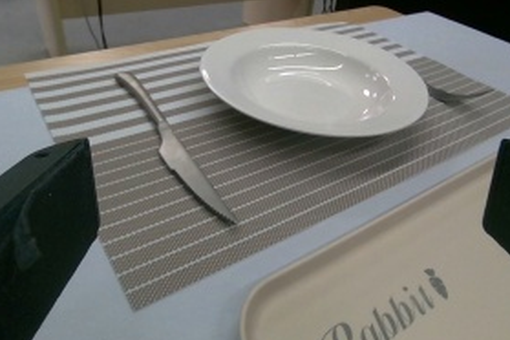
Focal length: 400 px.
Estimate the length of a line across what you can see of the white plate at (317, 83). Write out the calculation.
Real size ≈ 20.6 cm
Edge pixels: (202, 70), (427, 95)
Size in the image = √((427 - 202)² + (95 - 70)²) = 226 px
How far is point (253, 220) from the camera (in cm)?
26.8
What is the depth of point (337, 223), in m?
0.27
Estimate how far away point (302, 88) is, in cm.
40.7
